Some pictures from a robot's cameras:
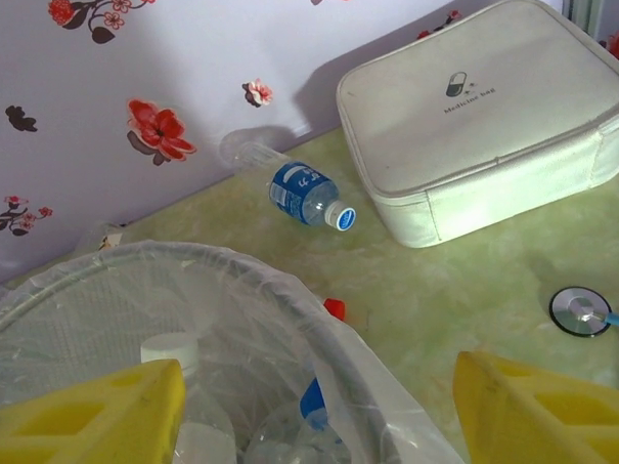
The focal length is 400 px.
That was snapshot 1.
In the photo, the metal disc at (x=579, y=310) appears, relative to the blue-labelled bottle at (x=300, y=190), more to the right.
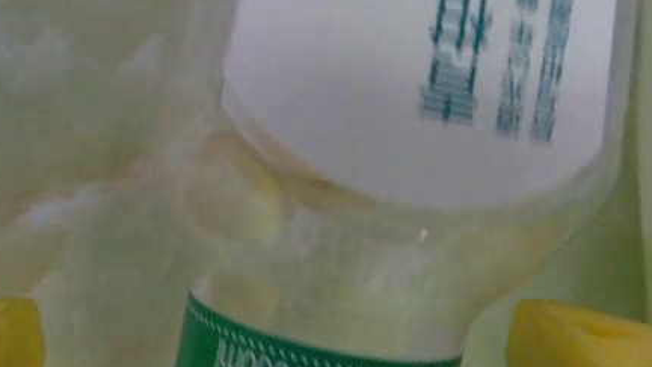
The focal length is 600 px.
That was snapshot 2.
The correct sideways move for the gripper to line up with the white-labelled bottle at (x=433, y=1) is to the right.
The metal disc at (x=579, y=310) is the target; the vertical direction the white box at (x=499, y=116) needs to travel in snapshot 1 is down.
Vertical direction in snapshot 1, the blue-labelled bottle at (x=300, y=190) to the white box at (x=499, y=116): up.
